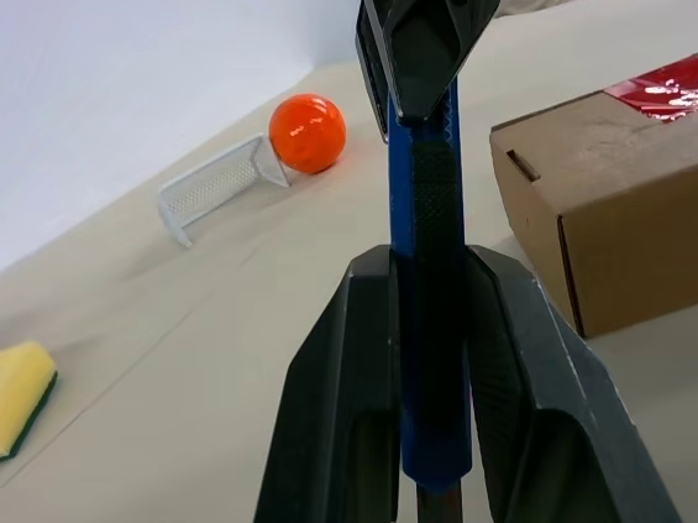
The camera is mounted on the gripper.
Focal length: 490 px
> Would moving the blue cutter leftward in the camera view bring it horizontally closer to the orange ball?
Yes.
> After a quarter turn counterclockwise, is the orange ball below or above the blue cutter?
Below.
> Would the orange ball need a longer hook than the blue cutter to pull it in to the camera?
Yes.
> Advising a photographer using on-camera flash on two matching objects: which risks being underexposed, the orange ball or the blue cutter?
The orange ball.
